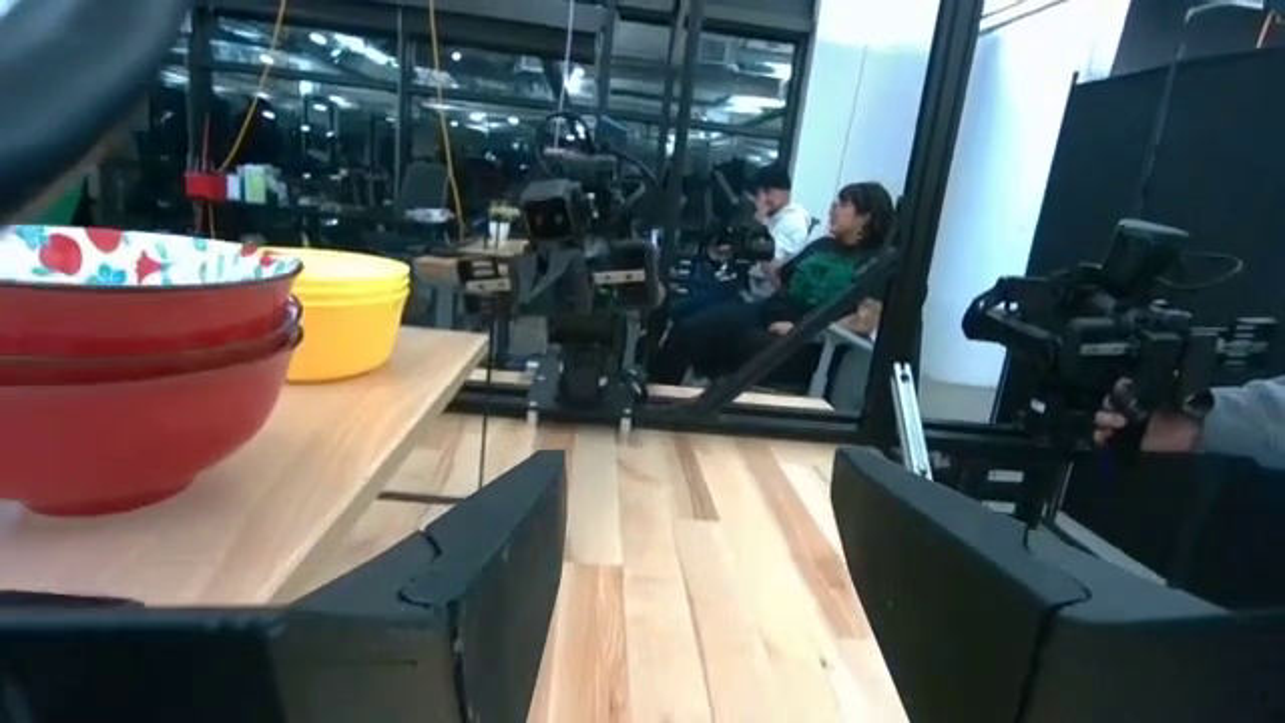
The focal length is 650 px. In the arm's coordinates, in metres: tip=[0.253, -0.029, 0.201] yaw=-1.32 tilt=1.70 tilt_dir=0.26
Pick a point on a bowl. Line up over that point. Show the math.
Bowl: at (109, 292)
Spot straight below the gripper: below the image
Offset right in the image: about -0.149 m
Offset up in the image: about 0.060 m
Image right, in the arm's axes = (cos(yaw), sin(yaw)) = (cos(-1.32), sin(-1.32)) = (0.248, -0.969)
Image up, in the arm's axes = (-sin(yaw), cos(yaw)) = (0.969, 0.248)
Move = offset right * image right + offset up * image up = -0.149 * (0.248, -0.969) + 0.060 * (0.969, 0.248) = (0.021, 0.159) m
Target = tip + move = (0.253, -0.029) + (0.021, 0.159) = (0.274, 0.130) m
Length of the move = sqrt(0.021^2 + 0.159^2) = 0.160 m
Lined up already (within 0.02 m)? 0.160 >= 0.02, so no
